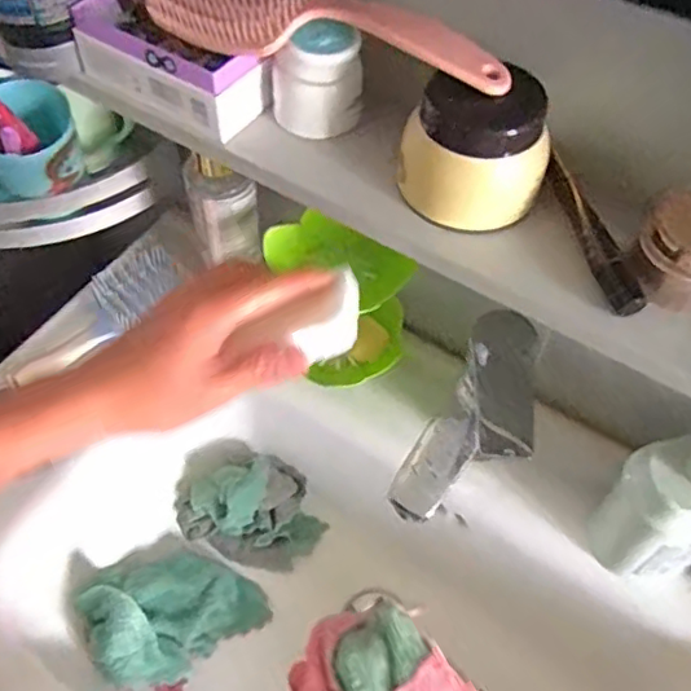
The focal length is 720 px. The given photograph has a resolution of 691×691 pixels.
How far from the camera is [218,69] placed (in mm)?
412

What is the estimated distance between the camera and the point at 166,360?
0.403 metres

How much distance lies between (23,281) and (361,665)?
637 millimetres

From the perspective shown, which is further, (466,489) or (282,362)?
(466,489)

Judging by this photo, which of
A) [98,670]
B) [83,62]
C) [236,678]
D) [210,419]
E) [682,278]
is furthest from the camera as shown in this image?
[210,419]

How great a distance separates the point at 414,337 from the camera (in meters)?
0.678

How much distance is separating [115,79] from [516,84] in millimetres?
264

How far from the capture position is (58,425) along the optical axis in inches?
15.22

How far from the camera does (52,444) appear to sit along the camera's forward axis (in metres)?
0.388

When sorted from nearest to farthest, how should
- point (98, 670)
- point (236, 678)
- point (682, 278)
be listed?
point (682, 278), point (98, 670), point (236, 678)

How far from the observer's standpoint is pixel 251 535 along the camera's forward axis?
0.675 meters

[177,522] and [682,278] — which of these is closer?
[682,278]

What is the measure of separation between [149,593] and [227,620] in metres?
0.073

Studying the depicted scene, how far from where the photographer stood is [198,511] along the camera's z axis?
66.7 cm

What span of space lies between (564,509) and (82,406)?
0.387 meters

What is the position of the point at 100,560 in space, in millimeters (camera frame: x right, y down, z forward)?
(-218, 191, 642)

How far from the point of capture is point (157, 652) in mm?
606

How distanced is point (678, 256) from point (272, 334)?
0.218 metres

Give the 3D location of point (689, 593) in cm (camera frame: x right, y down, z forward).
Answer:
(25.4, 18.3, 56.0)

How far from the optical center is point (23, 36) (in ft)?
1.471

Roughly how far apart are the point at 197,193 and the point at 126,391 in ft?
0.771

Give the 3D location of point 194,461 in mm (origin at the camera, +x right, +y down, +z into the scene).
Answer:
(-146, 112, 699)
